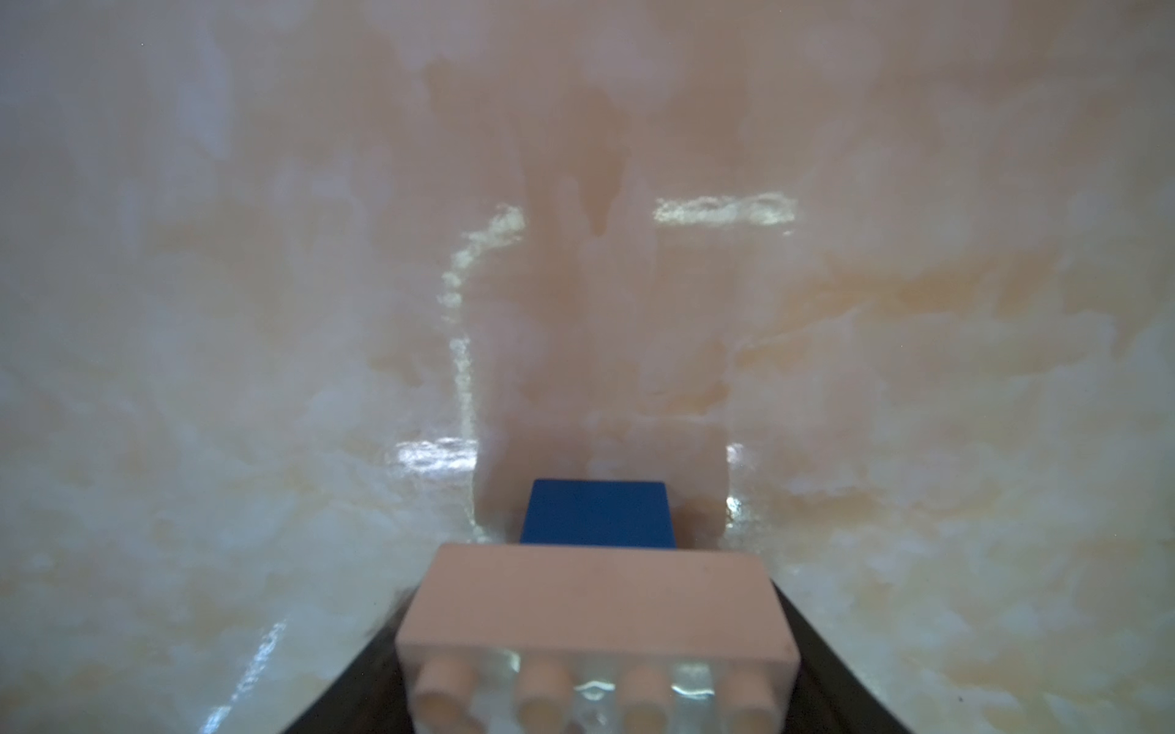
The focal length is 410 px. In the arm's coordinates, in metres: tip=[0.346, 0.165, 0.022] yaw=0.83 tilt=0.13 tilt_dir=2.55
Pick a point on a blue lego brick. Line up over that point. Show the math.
Blue lego brick: at (577, 513)
Spot straight below the gripper: (589, 550)
Gap right in the image ≈ -0.003 m
Gap up in the image ≈ 0.019 m
Image right, in the arm's axes = (cos(yaw), sin(yaw)) = (cos(0.83), sin(0.83)) = (0.675, 0.738)
Image up, in the arm's axes = (-sin(yaw), cos(yaw)) = (-0.738, 0.675)
Move = gap right × image right + gap up × image up = -0.003 × (0.675, 0.738) + 0.019 × (-0.738, 0.675) = (-0.016, 0.011) m
Target = tip + move = (0.346, 0.165) + (-0.016, 0.011) = (0.330, 0.176) m
Distance to move = √((-0.016)² + 0.011²) = 0.019 m
Lined up before moving (within 0.02 m)? 0.019 < 0.02, so yes
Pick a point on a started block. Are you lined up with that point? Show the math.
Started block: at (548, 638)
Spot straight below the gripper: (589, 550)
Gap right in the image ≈ -0.005 m
Gap up in the image ≈ 0.024 m (as if seen from straight overhead; perspective puts the point's pixel below the landing spot)
Image right, in the arm's axes = (cos(yaw), sin(yaw)) = (cos(0.83), sin(0.83)) = (0.675, 0.738)
Image up, in the arm's axes = (-sin(yaw), cos(yaw)) = (-0.738, 0.675)
Move = gap right × image right + gap up × image up = -0.005 × (0.675, 0.738) + 0.024 × (-0.738, 0.675) = (-0.021, 0.013) m
Target = tip + move = (0.346, 0.165) + (-0.021, 0.013) = (0.325, 0.178) m
Distance to move = √((-0.021)² + 0.013²) = 0.025 m
Lined up (within 0.02 m)? 0.025 ≥ 0.02, so no
